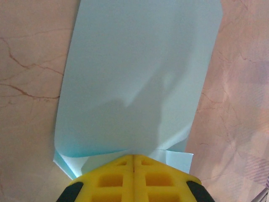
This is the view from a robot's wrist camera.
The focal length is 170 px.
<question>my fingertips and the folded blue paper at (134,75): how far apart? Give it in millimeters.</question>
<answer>49 mm.</answer>
